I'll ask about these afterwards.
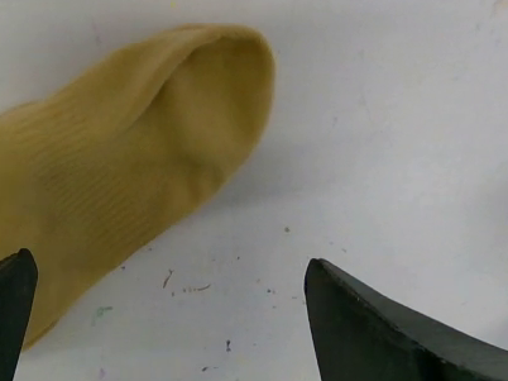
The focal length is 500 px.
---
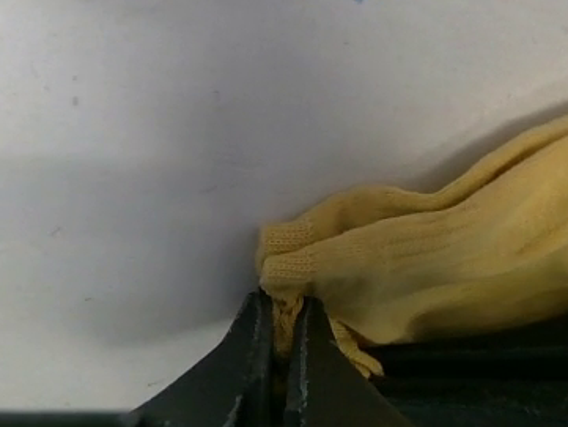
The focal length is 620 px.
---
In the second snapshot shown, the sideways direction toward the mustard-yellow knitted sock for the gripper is right.
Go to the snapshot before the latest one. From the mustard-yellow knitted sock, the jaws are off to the right as seen in the photo.
